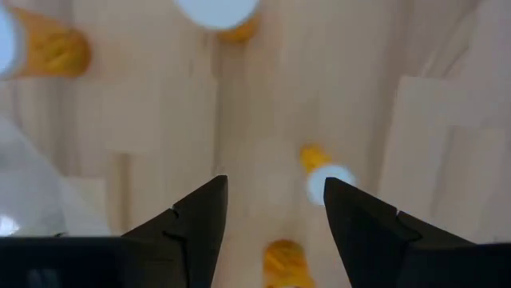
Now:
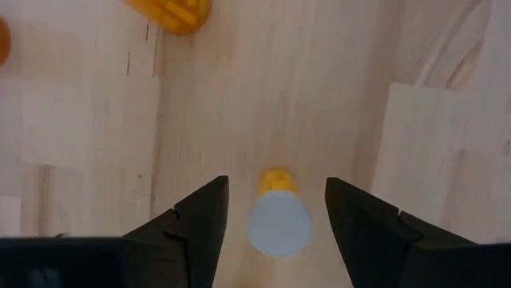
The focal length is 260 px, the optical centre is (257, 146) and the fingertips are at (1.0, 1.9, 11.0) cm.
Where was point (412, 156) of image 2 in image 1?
[418, 133]
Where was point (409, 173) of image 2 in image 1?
[415, 147]
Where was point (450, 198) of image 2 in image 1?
[447, 166]
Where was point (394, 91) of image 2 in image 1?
[403, 83]
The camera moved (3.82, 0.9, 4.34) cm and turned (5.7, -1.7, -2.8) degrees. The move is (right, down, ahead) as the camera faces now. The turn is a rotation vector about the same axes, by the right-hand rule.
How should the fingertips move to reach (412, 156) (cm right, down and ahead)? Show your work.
Same point in image 1: (418, 133)
Lens distortion: small
Corrected for the turn = (418, 133) rotated by (-5.7, 1.7, 2.8) degrees = (429, 167)
Disparity in x = 429 - 412 = 17 px
Pixels from centre = 429 - 257 = 172 px
Depth = (focal length * move right - pixels from centre * move ahead) / disparity = (260 * 3.82 - 172 * 4.34) / 17 = (993.2 - 746.48) / 17 = 246.72 / 17 = 14.5 cm
Right of the camera ~ 8.8 cm
Down from the camera ~ 0.5 cm
From the fingertips = (right, down, depth) - fingertips = (8.8, 0.5, 14.5) - (1.0, 1.9, 11.0) = (7.8, -1.4, 3.5) cm
If I closed now, would that point be between the fingertips? no
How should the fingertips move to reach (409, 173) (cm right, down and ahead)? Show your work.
Same point in image 1: (415, 147)
Lens distortion: small, but there's too little parallax to triangulate reliably
Estimated depth ~ 15.2 cm
Right of the camera = (x - centre x) * depth / focal length = (409 - 257) * 15.2 / 260 = 8.9 cm
Down from the camera = (y - centre y) * depth / focal length = (173 - 146) * 15.2 / 260 = 1.6 cm
From the fingertips = (right, down, depth) - fingertips = (8.9, 1.6, 15.2) - (1.0, 1.9, 11.0) = (7.9, -0.3, 4.2) cm
If I closed now, would that point be between the fingertips? no
